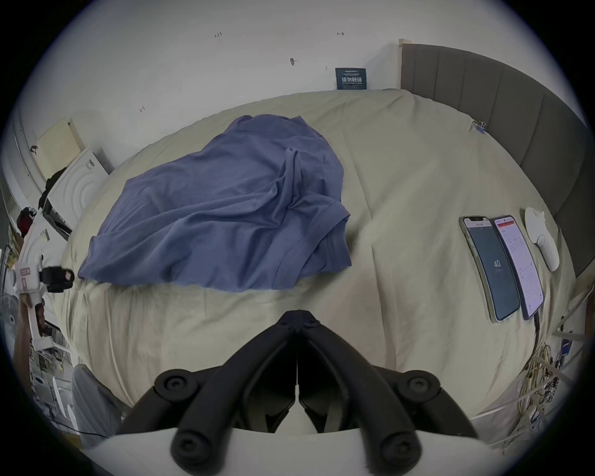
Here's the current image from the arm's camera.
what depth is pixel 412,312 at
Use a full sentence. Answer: The z-distance from the camera to pixel 412,312 is 0.129 m.
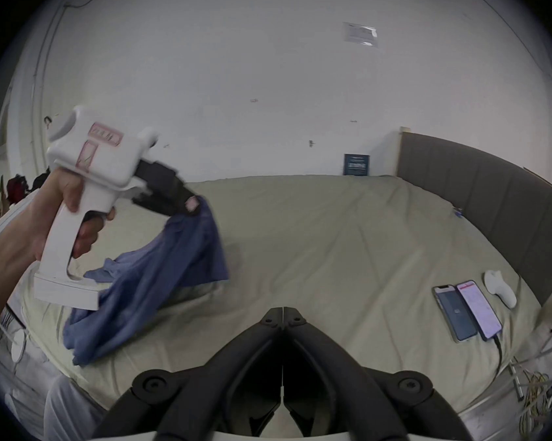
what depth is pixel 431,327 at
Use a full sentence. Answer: The z-distance from the camera to pixel 431,327 is 0.220 m.
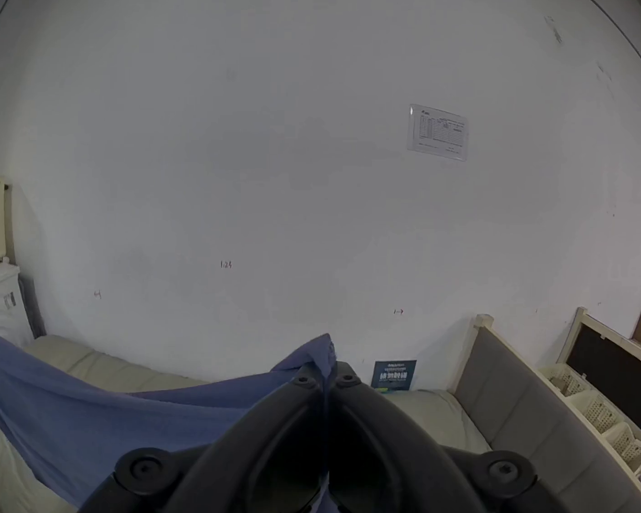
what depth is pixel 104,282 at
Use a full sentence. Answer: The z-distance from the camera to pixel 104,282 is 0.844 m.
